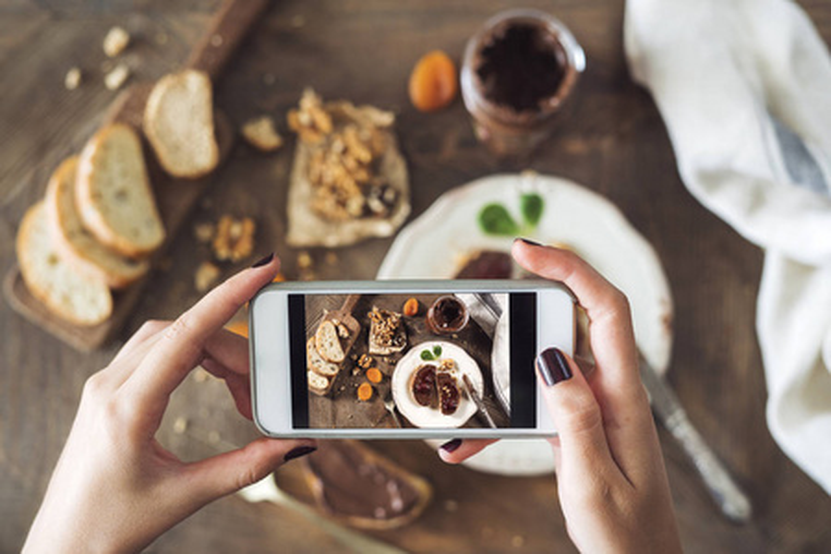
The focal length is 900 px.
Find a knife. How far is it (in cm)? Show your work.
Position in the image: (695, 447)
Edges: (641, 357), (746, 521)
Apparent size = √((746 − 641)² + (521 − 357)²) = 195 px
Actual size ≈ 12.3 cm
Distance from the camera = focal length × actual size / apparent size = 900 × 12.3 / 195 = 56.8 cm
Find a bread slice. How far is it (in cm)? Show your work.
Position in the image: (80, 237)
Edges: (50, 180), (119, 287)
Apparent size = √((119 − 50)² + (287 − 180)²) = 127 px
Actual size ≈ 8.1 cm
Distance from the camera = focal length × actual size / apparent size = 900 × 8.1 / 127 = 57.4 cm
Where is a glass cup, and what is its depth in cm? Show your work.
Position in the image: (516, 76)
Edges: (495, 152), (540, 12)
Apparent size = √((540 − 495)² + (152 − 12)²) = 147 px
Actual size ≈ 9.0 cm
Distance from the camera = focal length × actual size / apparent size = 900 × 9.0 / 147 = 55.1 cm
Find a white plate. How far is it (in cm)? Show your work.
Position in the image: (554, 226)
Edges: (436, 200), (669, 355)
Apparent size = √((669 − 436)² + (355 − 200)²) = 280 px
Actual size ≈ 17.8 cm
Distance from the camera = focal length × actual size / apparent size = 900 × 17.8 / 280 = 57.2 cm
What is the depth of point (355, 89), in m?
0.593
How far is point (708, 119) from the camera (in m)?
0.557
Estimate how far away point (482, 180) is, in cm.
57.5
